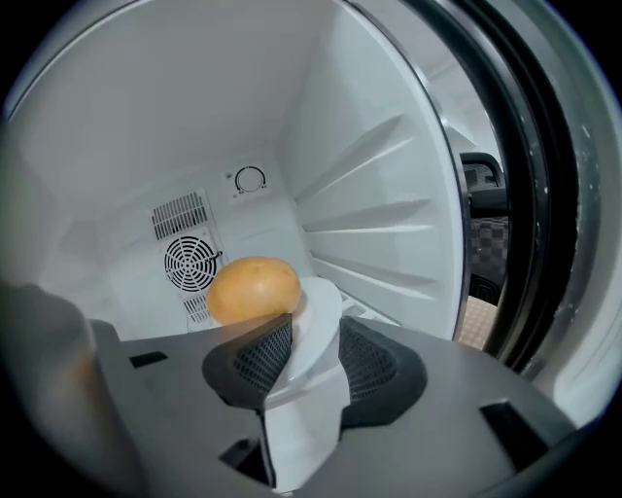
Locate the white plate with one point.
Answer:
(316, 327)

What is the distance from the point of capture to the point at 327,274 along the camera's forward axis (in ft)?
0.67

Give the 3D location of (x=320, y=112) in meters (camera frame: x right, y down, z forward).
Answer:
(0.007, -0.108, 0.095)

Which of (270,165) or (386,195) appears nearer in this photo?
(386,195)

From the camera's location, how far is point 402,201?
0.07 metres

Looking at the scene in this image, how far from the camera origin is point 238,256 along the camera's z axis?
204 mm

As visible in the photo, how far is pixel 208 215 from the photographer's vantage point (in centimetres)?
18.6

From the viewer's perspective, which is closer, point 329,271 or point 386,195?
point 386,195

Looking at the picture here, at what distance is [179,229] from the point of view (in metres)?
0.17

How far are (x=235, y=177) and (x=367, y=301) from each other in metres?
0.24

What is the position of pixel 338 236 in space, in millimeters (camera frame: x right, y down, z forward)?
(26, -9, 145)

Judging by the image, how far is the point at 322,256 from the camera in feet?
0.65

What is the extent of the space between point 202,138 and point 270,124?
77mm

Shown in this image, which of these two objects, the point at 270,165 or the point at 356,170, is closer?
the point at 356,170

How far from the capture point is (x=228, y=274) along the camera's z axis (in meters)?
0.12

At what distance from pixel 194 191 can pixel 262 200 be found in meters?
0.10

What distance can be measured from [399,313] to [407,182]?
0.10m

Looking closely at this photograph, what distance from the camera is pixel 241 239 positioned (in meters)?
0.21
